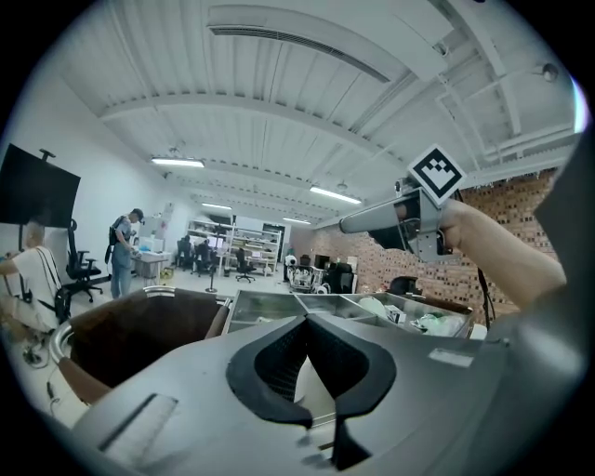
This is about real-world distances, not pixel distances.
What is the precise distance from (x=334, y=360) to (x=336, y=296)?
553 mm

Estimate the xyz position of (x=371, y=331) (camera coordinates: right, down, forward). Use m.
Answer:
(0.041, 0.053, 0.066)

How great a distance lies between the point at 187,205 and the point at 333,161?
4.619 m

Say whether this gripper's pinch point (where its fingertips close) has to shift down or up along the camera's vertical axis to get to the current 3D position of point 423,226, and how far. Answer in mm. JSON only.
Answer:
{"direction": "up", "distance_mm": 70}

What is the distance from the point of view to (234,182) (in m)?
3.409

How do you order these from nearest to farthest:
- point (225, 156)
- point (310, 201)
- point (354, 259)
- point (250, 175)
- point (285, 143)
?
point (285, 143)
point (225, 156)
point (250, 175)
point (354, 259)
point (310, 201)

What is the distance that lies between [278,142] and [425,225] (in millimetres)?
2350

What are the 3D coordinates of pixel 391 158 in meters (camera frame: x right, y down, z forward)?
(1.381, -1.210, 1.722)

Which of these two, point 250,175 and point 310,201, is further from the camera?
point 310,201

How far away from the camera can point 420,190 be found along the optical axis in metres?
0.142

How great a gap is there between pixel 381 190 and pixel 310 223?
7.489 feet

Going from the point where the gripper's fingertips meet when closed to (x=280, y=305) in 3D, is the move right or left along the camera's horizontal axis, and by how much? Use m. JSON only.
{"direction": "left", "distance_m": 0.080}

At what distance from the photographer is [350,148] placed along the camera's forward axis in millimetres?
1786

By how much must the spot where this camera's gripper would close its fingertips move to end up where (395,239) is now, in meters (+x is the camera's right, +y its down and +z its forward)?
(0.149, -0.052, 0.095)

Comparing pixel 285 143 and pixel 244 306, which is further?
pixel 285 143

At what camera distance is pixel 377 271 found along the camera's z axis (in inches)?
107.87

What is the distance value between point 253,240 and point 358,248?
9.935 feet

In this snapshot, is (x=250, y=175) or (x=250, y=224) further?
(x=250, y=224)

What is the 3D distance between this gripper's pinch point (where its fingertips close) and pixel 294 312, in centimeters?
41.5

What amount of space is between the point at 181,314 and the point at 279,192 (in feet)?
12.335

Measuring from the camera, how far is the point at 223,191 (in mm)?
3661

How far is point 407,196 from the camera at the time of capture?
0.158 metres

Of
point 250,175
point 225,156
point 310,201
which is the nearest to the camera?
point 225,156

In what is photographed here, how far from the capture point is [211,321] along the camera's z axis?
378 mm

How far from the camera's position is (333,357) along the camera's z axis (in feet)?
0.217

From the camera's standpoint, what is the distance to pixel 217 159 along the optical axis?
7.973 feet

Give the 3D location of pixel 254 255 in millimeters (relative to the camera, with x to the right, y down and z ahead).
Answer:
(-1436, 521, 4265)
